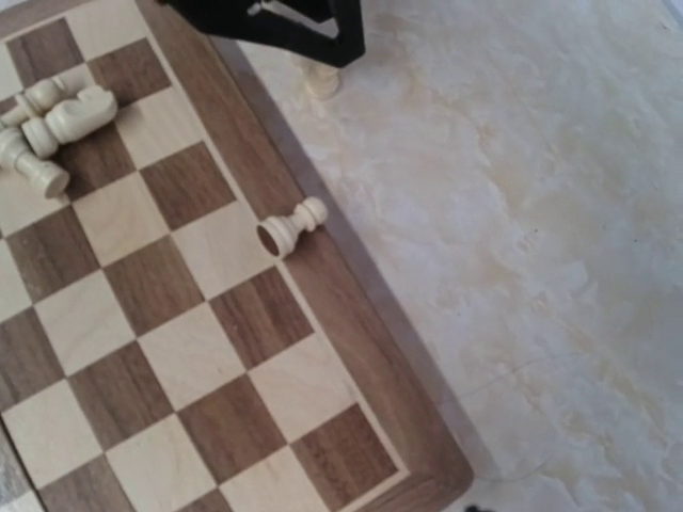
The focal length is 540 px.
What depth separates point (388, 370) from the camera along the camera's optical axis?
0.679ft

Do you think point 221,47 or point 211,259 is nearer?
point 211,259

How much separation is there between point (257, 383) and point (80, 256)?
0.084 meters

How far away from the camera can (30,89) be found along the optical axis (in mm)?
208

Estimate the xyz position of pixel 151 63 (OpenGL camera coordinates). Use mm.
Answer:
(-82, 86, -227)

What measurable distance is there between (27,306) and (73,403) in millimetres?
41

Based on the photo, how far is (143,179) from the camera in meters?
0.211

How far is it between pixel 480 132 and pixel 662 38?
18.2 centimetres

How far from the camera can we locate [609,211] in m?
0.278

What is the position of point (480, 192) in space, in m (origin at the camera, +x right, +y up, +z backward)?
(0.072, 0.032, -0.266)

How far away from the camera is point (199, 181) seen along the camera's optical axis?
0.706 ft

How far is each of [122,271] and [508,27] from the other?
0.255m

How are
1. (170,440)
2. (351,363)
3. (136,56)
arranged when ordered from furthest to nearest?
(136,56) → (351,363) → (170,440)

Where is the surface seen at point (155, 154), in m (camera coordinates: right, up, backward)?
(-0.074, 0.042, -0.215)

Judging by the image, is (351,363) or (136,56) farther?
(136,56)

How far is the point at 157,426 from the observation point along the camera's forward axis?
18.6 cm

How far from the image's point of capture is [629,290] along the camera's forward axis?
26.6 centimetres

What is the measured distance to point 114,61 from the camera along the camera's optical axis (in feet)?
0.737

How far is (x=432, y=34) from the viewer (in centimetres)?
29.0

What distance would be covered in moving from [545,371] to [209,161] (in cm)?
17.9

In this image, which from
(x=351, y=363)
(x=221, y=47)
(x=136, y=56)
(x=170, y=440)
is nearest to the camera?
(x=170, y=440)

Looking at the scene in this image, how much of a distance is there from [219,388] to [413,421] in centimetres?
7.4

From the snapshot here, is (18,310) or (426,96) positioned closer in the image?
(18,310)
